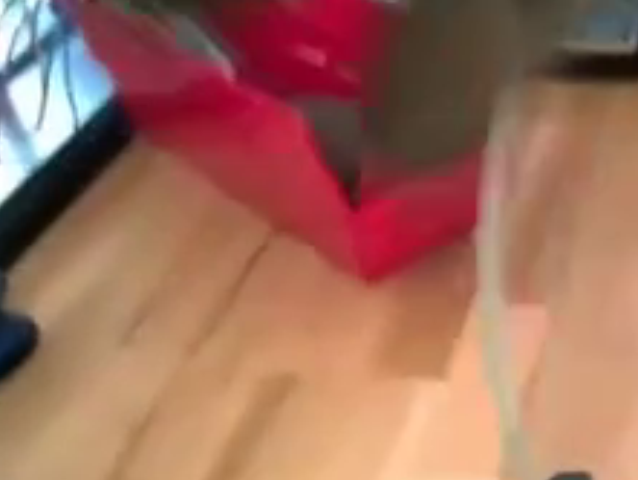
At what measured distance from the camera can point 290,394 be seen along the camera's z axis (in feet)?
1.435

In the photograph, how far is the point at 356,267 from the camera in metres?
0.473

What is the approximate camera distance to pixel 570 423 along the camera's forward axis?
0.375 meters

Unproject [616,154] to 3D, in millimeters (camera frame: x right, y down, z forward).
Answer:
(173, -52, 535)

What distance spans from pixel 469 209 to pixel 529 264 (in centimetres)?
4.5

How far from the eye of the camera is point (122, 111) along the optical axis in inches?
27.13

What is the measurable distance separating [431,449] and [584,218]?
0.174 m

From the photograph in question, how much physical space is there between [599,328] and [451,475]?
0.342 ft

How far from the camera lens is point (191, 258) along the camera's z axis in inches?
21.63

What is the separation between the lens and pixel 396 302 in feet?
1.545

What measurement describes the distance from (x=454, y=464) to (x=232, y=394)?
0.120 m

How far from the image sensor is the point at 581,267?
1.497 ft

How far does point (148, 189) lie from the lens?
2.054 ft

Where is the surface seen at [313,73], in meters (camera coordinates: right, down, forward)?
(0.000, -0.100, 0.606)

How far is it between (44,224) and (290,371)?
9.05 inches

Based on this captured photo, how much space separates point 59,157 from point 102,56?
68 millimetres

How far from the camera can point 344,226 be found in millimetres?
455

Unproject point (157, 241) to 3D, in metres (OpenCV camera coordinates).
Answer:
(-0.087, 0.003, 0.572)
